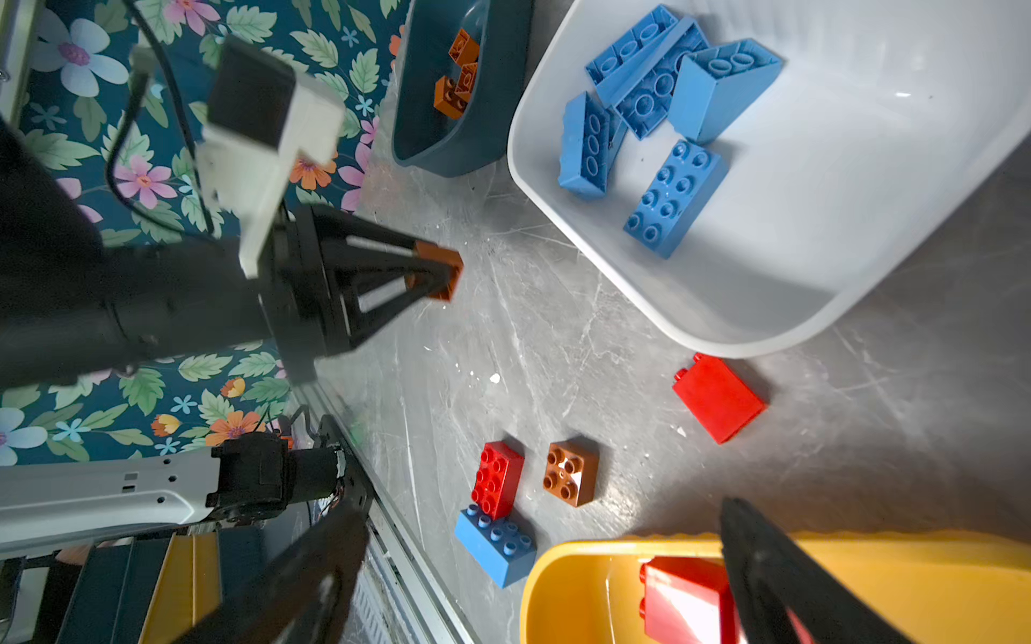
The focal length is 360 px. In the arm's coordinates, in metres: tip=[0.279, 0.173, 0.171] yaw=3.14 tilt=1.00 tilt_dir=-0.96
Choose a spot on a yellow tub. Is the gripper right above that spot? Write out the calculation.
Yellow tub: at (946, 584)
Going straight down, the gripper lands at: (719, 466)
Offset right in the picture ≈ 0.081 m
Offset up in the picture ≈ -0.039 m
Picture right, in the arm's axes = (cos(yaw), sin(yaw)) = (cos(3.14), sin(3.14)) = (-1.000, 0.002)
Picture up, in the arm's axes = (-sin(yaw), cos(yaw)) = (-0.002, -1.000)
Move = offset right × picture right + offset up × picture up = 0.081 × (-1.000, 0.002) + (-0.039) × (-0.002, -1.000) = (-0.081, 0.039) m
Target = tip + move = (0.279, 0.173) + (-0.081, 0.039) = (0.198, 0.212) m
Length of the move = √((-0.081)² + 0.039²) = 0.090 m
Lined up (within 0.02 m)? 0.090 ≥ 0.02, so no
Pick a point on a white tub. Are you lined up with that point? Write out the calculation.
White tub: at (893, 112)
Going straight down, the gripper lands at: (719, 466)
Offset right in the picture ≈ 0.108 m
Offset up in the picture ≈ 0.159 m
Picture right, in the arm's axes = (cos(yaw), sin(yaw)) = (cos(3.14), sin(3.14)) = (-1.000, 0.002)
Picture up, in the arm's axes = (-sin(yaw), cos(yaw)) = (-0.002, -1.000)
Move = offset right × picture right + offset up × picture up = 0.108 × (-1.000, 0.002) + 0.159 × (-0.002, -1.000) = (-0.108, -0.159) m
Target = tip + move = (0.279, 0.173) + (-0.108, -0.159) = (0.171, 0.014) m
Length of the move = √((-0.108)² + (-0.159)²) = 0.192 m
Lined up (within 0.02 m)? 0.192 ≥ 0.02, so no
